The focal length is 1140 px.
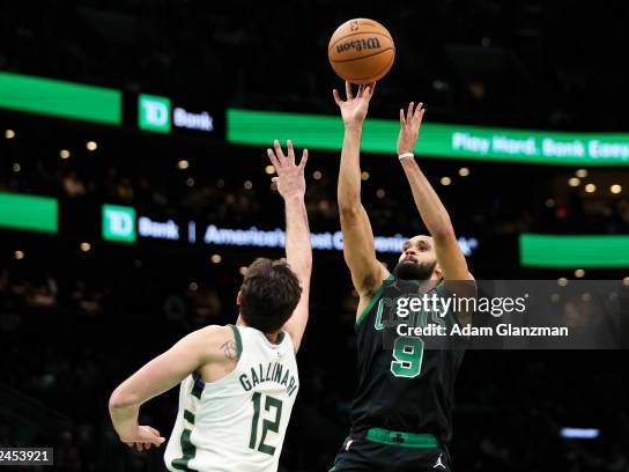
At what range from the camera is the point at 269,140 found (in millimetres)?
27864

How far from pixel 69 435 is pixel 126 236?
772 cm

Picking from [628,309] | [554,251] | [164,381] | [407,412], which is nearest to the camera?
[164,381]

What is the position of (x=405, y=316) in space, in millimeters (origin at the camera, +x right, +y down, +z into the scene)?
(508, 449, 6350)

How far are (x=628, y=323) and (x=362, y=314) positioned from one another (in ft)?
61.3

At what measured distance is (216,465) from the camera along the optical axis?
489 centimetres

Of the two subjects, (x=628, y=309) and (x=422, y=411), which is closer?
(x=422, y=411)

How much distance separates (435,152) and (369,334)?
76.3ft

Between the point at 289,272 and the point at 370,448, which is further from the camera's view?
the point at 370,448

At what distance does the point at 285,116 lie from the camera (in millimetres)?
28034

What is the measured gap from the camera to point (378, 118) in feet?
95.1

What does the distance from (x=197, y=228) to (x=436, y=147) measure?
6774 millimetres

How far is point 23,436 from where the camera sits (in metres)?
18.7

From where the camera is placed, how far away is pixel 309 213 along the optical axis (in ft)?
92.7

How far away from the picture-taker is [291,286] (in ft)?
16.5

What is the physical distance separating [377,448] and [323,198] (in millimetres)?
25094

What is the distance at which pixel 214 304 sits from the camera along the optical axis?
30793mm

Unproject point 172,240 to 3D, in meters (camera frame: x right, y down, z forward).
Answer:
(-3.29, 0.09, 26.37)

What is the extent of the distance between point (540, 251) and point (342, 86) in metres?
6.93

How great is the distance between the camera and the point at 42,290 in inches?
1001

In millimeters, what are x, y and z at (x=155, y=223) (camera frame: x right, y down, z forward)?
(-3628, -277, 25937)

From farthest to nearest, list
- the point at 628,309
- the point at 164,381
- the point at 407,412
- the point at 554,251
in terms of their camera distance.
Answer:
the point at 554,251 > the point at 628,309 > the point at 407,412 > the point at 164,381
